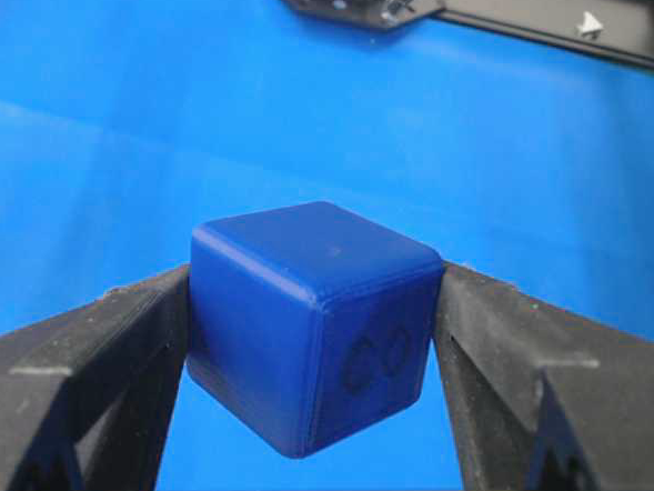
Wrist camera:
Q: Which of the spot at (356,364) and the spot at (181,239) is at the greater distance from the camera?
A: the spot at (181,239)
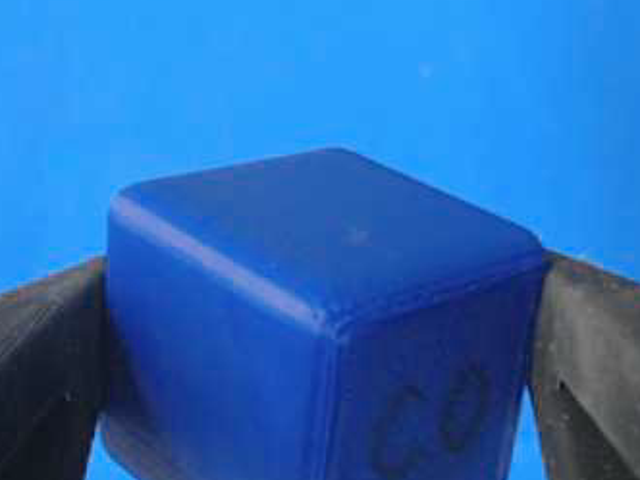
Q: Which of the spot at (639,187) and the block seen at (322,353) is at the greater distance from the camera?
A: the spot at (639,187)
